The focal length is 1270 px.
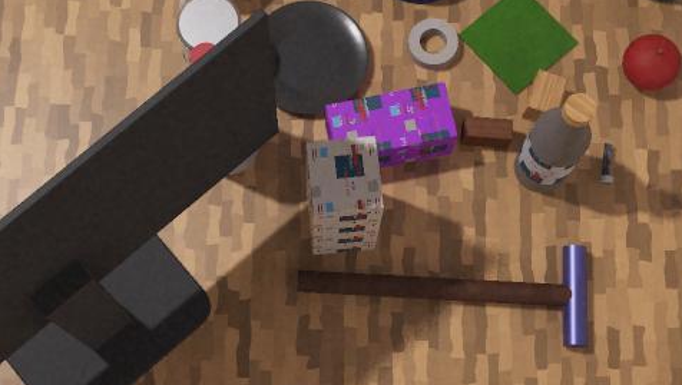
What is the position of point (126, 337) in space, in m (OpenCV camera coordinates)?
(-0.240, 0.163, 1.415)

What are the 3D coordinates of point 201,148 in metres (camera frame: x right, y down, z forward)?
(-0.130, -0.041, 1.176)

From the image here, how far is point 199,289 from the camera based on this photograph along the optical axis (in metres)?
1.43

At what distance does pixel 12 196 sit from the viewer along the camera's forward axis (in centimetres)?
146.1

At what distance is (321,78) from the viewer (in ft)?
4.92

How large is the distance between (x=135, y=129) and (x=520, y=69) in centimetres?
63.7

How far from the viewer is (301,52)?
150.6 centimetres

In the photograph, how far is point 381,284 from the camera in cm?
142.0

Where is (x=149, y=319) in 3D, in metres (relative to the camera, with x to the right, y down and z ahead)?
(-0.215, 0.144, 1.421)

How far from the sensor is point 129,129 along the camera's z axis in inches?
39.01

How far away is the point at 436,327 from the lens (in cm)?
143.6

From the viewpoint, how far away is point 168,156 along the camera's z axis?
1.12m

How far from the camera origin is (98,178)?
103.0 centimetres
